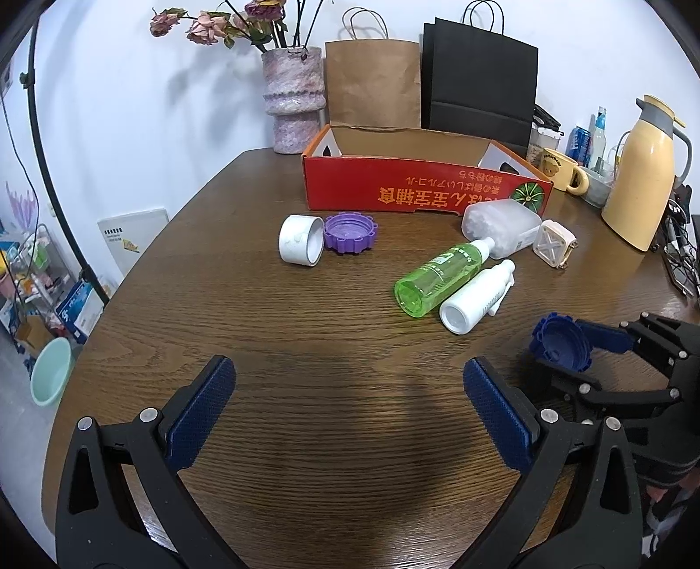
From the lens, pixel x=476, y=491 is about 4 inches away.
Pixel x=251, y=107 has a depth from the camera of 21 inches.
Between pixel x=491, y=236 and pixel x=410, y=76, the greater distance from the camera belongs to pixel x=410, y=76.
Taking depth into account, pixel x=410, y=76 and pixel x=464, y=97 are 5 inches apart.
